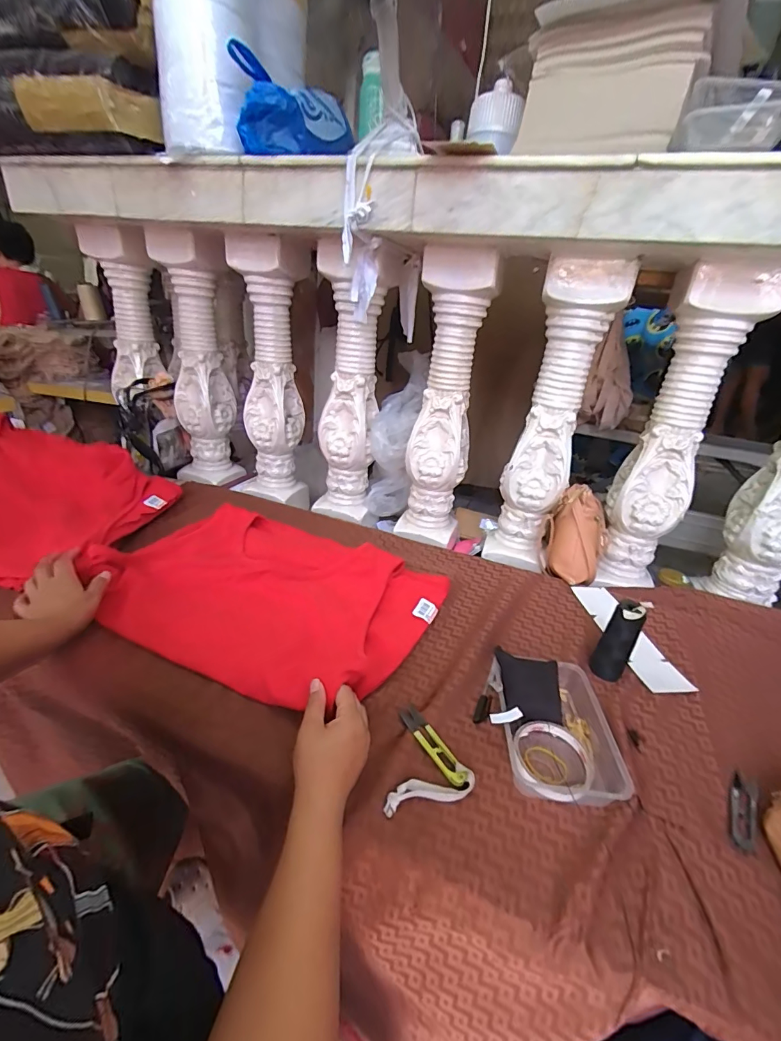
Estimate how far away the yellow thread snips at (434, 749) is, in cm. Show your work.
Edge pixels: (402, 710), (466, 786)
True size: about 10.9 cm
Apparent size = sqrt((466 - 402)^2 + (786 - 710)^2) = 99 px
Focal length: about 420 px
Depth = focal length * true size / apparent size = 420 * 10.9 / 99 = 46.2 cm
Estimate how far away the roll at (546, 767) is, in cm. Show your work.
Edge pixels: (511, 763), (594, 763)
True size: about 9.0 cm
Apparent size = 594 - 511 = 83 px
Depth = focal length * true size / apparent size = 420 * 9.0 / 83 = 45.5 cm
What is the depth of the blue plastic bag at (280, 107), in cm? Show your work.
Edge pixels: (236, 127), (351, 127)
True size: about 17.3 cm
Apparent size = 351 - 236 = 115 px
Depth = focal length * true size / apparent size = 420 * 17.3 / 115 = 63.2 cm
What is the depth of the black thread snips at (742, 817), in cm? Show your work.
Edge pixels: (742, 775), (742, 852)
True size: about 7.9 cm
Apparent size = 852 - 775 = 77 px
Depth = focal length * true size / apparent size = 420 * 7.9 / 77 = 43.1 cm
